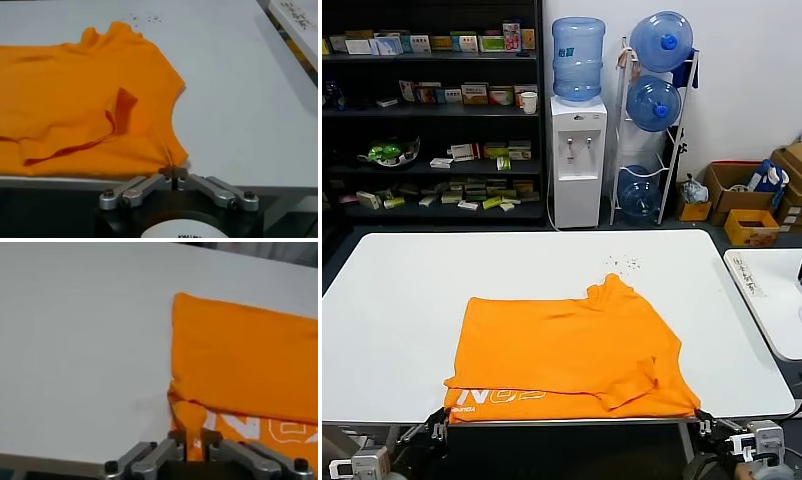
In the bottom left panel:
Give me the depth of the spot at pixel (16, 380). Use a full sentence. From where the picture was taken, the spot at pixel (16, 380) is about 30.9 cm away.
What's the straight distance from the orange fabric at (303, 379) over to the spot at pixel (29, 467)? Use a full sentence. A string stretched from the orange fabric at (303, 379) to the spot at pixel (29, 467) would measure 31.7 cm.
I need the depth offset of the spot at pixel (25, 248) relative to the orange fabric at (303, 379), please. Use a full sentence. Taking the orange fabric at (303, 379) as the reference, the spot at pixel (25, 248) is farther away by 21.9 cm.
